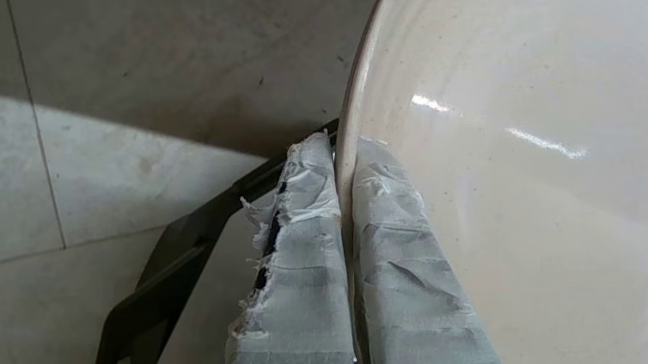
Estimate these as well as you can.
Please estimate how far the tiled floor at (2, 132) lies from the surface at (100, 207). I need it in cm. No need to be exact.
13 cm.
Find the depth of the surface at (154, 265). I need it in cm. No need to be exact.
58 cm.
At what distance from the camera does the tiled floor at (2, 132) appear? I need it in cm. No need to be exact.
59 cm.
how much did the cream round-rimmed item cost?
Can't tell that from the photo.
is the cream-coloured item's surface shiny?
Yes, it shows bright reflections.
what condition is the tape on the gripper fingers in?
It's wrinkled and frayed along the edges.
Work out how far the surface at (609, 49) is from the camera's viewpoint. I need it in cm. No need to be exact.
18 cm.
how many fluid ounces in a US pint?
16 US fluid ounces.
